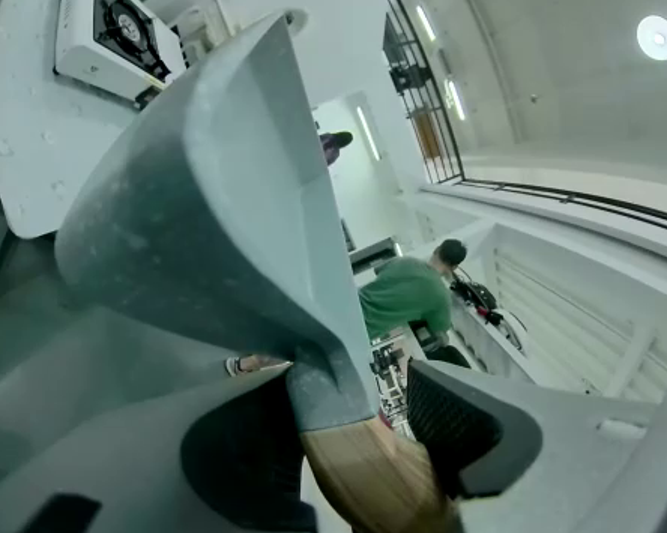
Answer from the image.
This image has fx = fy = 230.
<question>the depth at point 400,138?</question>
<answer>3657 mm</answer>
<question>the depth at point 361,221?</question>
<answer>5042 mm</answer>
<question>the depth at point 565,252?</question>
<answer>1152 mm</answer>
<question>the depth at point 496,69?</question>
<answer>2869 mm</answer>
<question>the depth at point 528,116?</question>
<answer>2862 mm</answer>
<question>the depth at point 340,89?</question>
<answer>2182 mm</answer>
